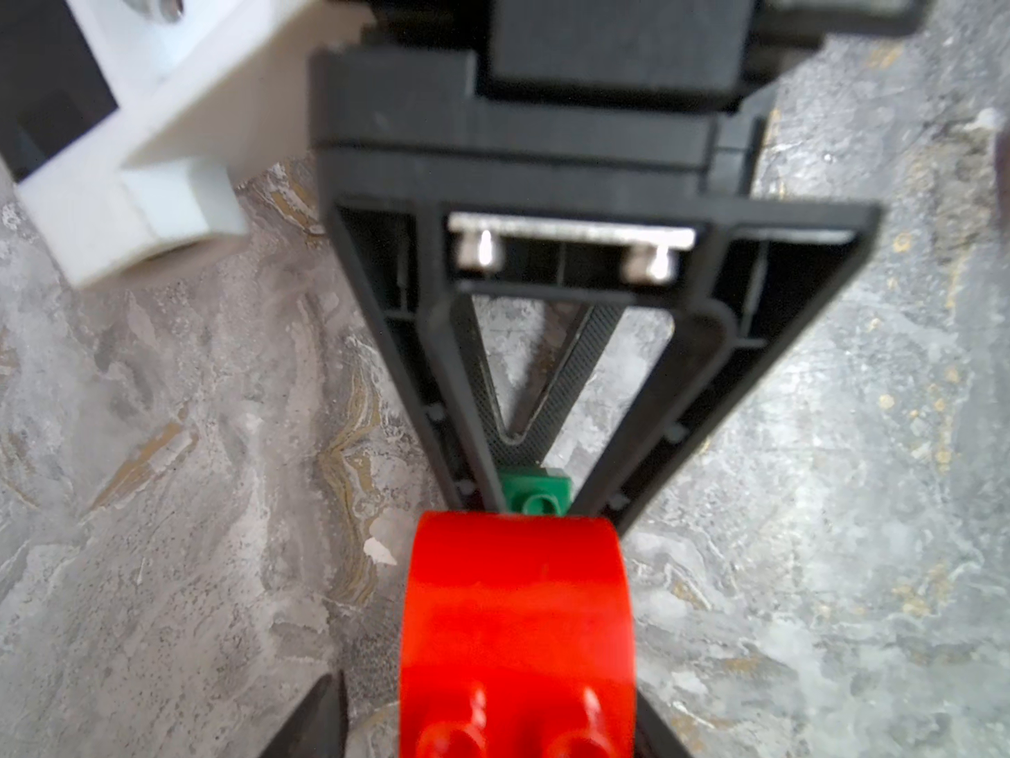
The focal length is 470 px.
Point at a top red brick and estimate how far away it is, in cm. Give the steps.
Pixel: (512, 648)
Endpoints: (399, 671), (635, 673)
Apparent size = sqrt((635 - 399)^2 + (673 - 671)^2) = 236 px
True size: about 3.5 cm
Distance from the camera = focal length * true size / apparent size = 470 * 3.5 / 236 = 7.0 cm
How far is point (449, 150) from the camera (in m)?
0.054
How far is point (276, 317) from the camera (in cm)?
16.4
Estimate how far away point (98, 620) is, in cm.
17.7
